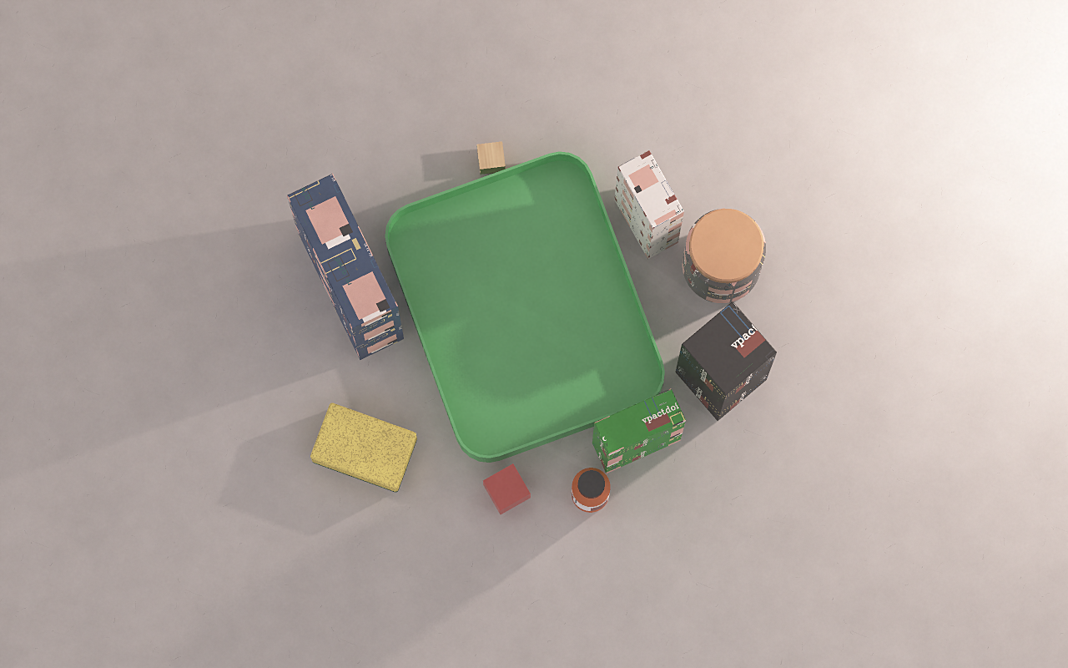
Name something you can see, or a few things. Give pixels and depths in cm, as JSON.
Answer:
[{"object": "box", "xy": [648, 204], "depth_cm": 447.3}, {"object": "bottle", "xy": [591, 489], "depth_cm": 452.1}]

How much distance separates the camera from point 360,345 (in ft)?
14.90

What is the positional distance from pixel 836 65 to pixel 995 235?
0.873 feet

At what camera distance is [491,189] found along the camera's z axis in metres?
4.66

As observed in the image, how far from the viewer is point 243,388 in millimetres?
4628

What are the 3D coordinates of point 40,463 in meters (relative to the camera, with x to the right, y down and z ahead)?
(-0.556, 0.145, 4.613)

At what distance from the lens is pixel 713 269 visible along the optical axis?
4.52m

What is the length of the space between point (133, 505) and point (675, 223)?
0.69 m

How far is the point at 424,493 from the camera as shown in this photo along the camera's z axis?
181.43 inches

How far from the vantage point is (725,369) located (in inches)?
174.38

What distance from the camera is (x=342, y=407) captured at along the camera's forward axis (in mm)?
4586

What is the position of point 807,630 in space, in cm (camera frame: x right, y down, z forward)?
(30.6, 33.2, 458.4)

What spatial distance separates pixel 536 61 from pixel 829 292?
42.7 cm

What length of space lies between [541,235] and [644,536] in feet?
1.19

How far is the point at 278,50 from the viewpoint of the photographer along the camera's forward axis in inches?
184.70
